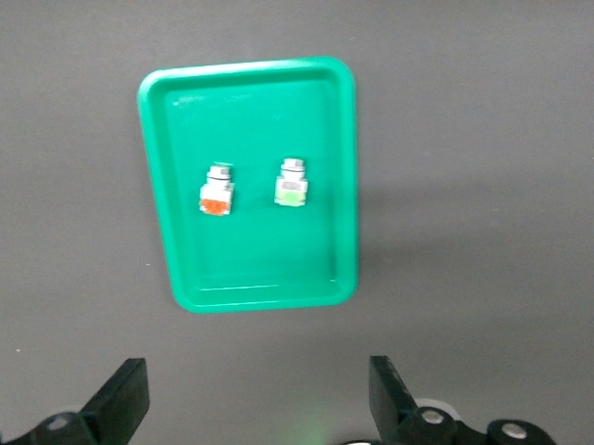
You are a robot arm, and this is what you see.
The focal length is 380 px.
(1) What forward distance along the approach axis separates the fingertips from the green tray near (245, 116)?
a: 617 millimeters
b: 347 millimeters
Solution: b
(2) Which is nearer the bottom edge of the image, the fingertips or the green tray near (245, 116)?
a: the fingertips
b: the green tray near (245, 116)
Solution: a
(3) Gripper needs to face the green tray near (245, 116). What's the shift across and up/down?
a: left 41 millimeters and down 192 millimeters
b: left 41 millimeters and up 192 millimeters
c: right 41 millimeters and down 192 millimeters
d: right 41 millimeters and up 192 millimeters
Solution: b
